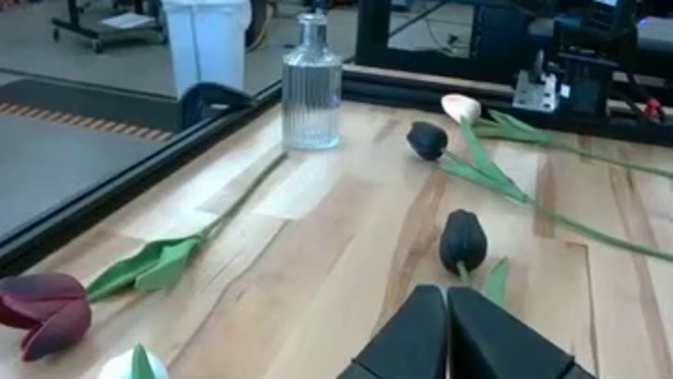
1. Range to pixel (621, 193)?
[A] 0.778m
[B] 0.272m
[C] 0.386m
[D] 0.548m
D
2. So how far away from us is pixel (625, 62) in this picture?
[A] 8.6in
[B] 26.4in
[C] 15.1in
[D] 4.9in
B
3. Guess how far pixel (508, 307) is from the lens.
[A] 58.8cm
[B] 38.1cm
B
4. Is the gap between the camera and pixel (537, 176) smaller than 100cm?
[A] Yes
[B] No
A
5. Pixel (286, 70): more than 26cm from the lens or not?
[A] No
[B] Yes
B
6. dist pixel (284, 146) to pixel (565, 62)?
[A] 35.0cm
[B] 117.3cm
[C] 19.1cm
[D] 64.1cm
A
